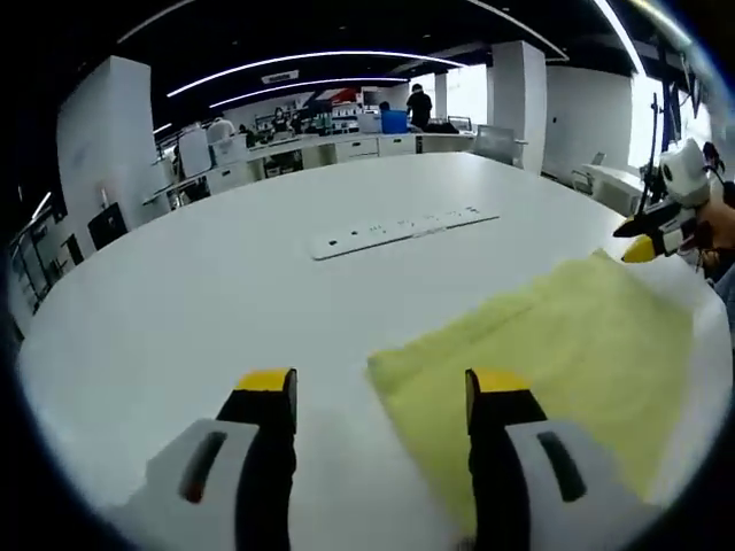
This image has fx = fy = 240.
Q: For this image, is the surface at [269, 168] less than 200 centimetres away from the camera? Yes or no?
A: No
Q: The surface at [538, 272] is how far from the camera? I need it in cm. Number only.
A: 23.4
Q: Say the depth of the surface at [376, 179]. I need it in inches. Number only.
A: 21.8
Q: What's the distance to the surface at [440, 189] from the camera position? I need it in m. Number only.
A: 0.471
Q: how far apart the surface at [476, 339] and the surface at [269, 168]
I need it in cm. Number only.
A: 480.4
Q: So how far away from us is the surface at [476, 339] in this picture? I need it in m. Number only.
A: 0.170
